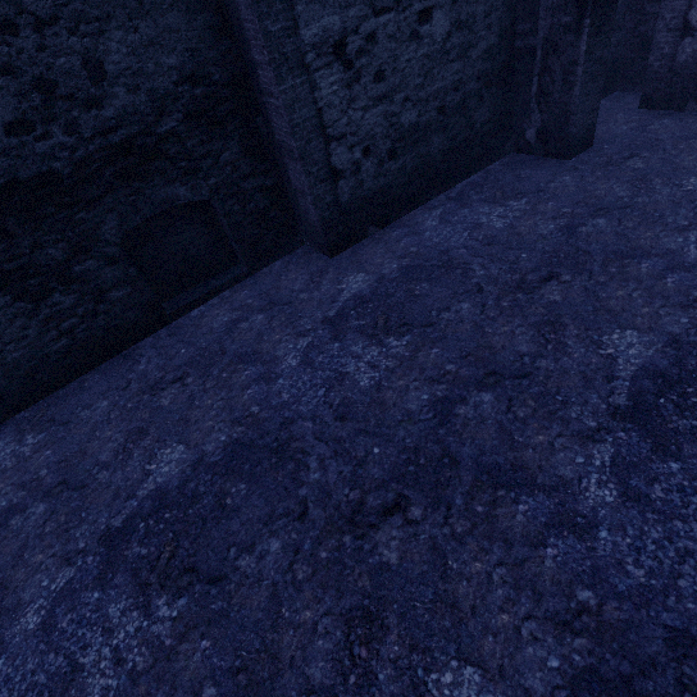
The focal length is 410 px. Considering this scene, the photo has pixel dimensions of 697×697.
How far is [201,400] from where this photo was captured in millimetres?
4818

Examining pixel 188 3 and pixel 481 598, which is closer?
pixel 481 598

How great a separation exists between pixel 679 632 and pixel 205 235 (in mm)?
6713

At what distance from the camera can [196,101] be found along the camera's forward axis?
5246 mm

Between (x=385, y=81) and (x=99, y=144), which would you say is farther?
(x=385, y=81)

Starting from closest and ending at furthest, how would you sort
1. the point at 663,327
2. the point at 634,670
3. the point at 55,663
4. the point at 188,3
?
the point at 634,670 → the point at 55,663 → the point at 663,327 → the point at 188,3

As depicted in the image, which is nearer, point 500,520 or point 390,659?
point 390,659

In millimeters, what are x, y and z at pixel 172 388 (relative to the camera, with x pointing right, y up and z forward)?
(-2220, -522, 5111)

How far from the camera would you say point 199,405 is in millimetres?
4764

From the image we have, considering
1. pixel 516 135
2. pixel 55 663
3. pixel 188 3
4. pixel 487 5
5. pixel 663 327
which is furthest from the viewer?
pixel 516 135

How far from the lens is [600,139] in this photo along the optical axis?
23.7 ft

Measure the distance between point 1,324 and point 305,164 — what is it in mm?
4310

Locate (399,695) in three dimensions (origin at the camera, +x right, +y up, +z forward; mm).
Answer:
(309, -2123, 2401)

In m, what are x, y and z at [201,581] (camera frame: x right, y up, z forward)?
(-1.19, -1.89, 3.21)

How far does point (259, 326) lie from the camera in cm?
565

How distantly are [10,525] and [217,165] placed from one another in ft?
16.1

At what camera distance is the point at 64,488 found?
4.31m

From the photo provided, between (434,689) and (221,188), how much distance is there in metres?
6.00

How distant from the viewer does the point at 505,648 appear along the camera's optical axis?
2.45 meters

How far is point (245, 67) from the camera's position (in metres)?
5.41

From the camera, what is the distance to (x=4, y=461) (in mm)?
4871

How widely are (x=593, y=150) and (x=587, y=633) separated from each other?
7.23 meters

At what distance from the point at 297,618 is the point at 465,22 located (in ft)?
24.6
